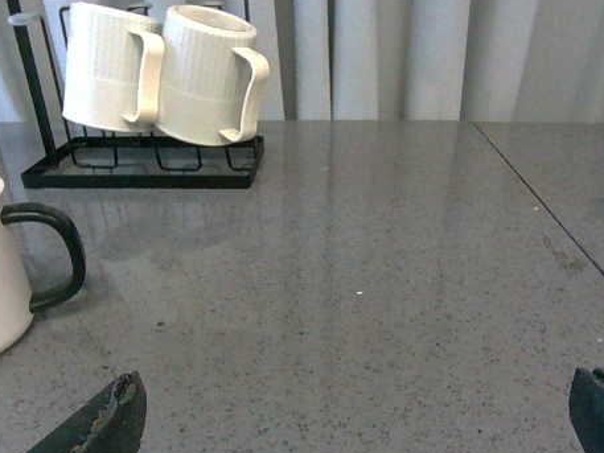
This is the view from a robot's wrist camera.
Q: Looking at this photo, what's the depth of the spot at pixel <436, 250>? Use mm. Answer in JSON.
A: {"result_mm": 392}
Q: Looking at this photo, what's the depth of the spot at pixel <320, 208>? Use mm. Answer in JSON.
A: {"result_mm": 466}
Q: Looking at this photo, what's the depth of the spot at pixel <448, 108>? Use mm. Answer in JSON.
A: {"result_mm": 736}
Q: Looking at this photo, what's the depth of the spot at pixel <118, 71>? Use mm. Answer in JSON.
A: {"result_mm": 451}
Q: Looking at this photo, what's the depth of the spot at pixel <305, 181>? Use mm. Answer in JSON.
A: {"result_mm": 524}
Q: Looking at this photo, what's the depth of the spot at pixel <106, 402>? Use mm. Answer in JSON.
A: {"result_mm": 87}
